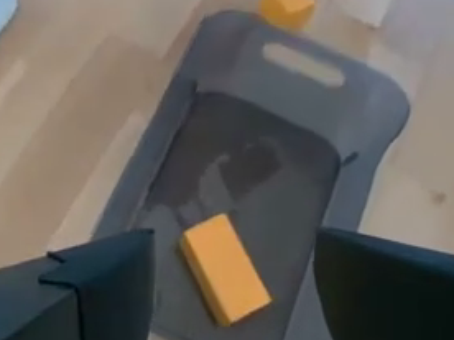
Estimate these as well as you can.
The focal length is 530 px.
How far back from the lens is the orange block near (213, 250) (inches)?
That's 12.8 inches.

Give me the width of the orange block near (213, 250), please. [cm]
3.3 centimeters or so.

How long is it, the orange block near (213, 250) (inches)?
I'd put the orange block near (213, 250) at 2.3 inches.

